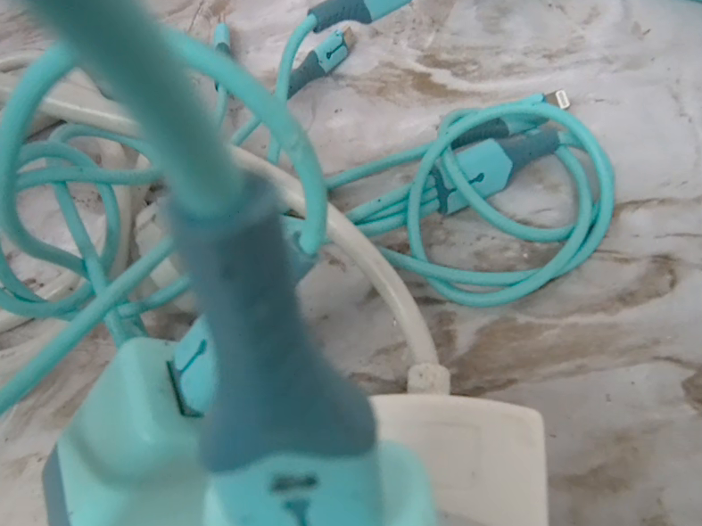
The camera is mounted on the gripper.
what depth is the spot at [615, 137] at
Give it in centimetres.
Roughly 19.4 cm.
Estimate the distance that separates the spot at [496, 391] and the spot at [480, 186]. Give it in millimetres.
About 59 mm, straight-line.
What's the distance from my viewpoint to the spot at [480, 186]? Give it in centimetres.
Roughly 18.3 cm.
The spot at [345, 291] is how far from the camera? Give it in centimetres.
Its depth is about 18.0 cm.
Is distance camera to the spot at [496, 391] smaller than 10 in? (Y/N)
Y
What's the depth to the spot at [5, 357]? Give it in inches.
The camera is 7.3 in from the spot at [5, 357].
